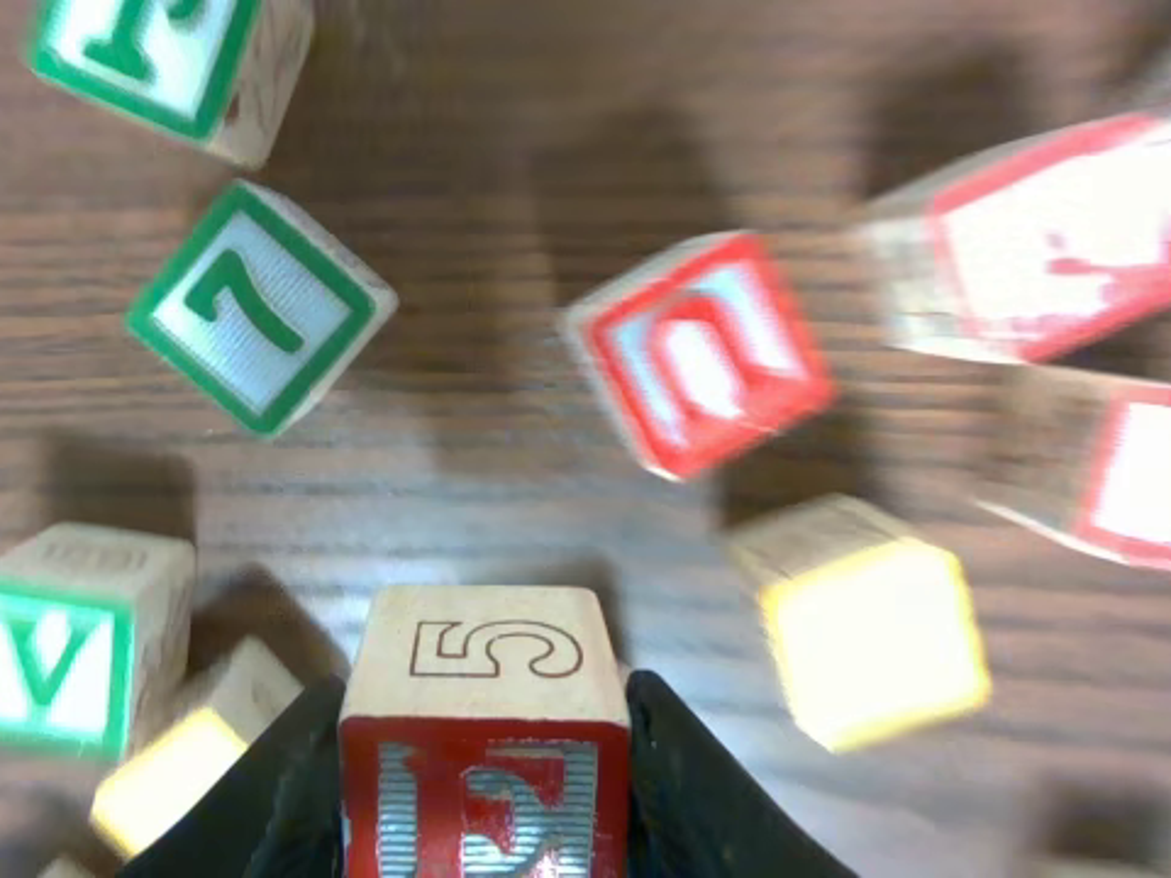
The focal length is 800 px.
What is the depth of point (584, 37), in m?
0.143
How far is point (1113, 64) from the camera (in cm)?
14.3
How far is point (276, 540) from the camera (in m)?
0.163
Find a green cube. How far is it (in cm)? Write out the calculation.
Pixel: (262, 308)
Endpoints: (185, 244), (338, 374)
Span in pixels = sqrt((338 - 185)**2 + (374 - 244)**2) = 201 px
Real span ~ 3.0 cm
Depth = focal length * real span / span in pixels = 800 * 3.0 / 201 = 11.9 cm
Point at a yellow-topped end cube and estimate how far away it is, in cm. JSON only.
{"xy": [247, 691], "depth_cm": 15.1}
